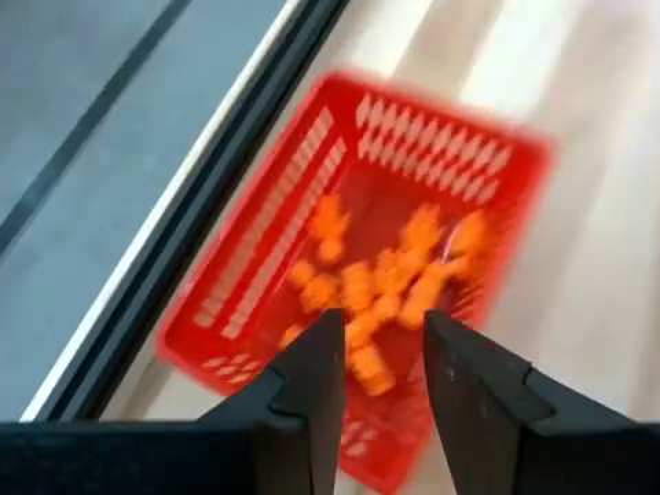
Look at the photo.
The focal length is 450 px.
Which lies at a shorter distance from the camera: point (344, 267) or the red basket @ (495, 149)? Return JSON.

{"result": "red basket @ (495, 149)"}

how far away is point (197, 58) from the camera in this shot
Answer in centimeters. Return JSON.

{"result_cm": 143.2}

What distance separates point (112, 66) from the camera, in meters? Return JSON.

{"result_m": 1.491}

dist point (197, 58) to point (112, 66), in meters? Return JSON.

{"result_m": 0.303}

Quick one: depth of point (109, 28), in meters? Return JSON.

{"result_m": 1.556}

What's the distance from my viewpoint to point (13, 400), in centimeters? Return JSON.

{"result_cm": 115.7}

